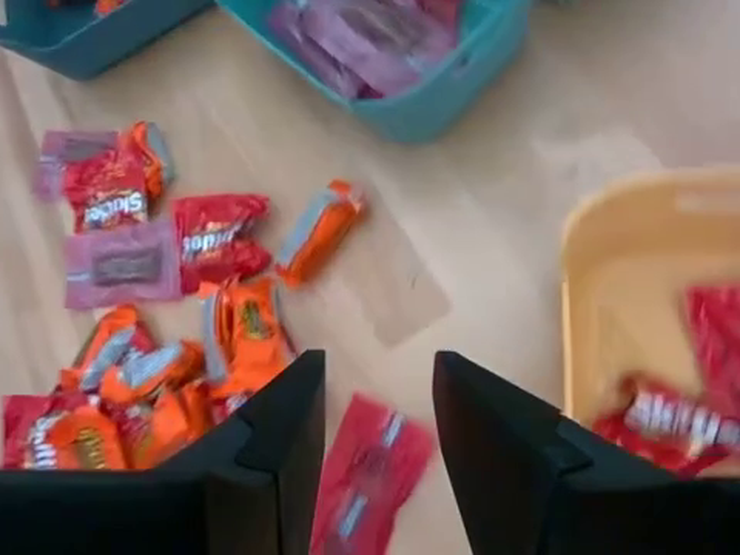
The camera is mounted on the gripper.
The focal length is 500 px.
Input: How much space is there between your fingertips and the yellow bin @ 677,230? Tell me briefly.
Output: I'd put it at 20.2 centimeters.
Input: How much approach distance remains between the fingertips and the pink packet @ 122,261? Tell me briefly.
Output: Estimated 26.7 centimeters.
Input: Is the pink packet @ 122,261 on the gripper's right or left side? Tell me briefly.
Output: Looks like left.
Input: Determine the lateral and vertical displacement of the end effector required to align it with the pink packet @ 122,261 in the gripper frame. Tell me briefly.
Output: It's 17.7 centimeters to the left and 6.4 centimeters down.
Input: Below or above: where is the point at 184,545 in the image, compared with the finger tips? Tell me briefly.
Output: The point at 184,545 appears below the finger tips in the image.
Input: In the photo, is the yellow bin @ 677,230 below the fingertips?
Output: No.
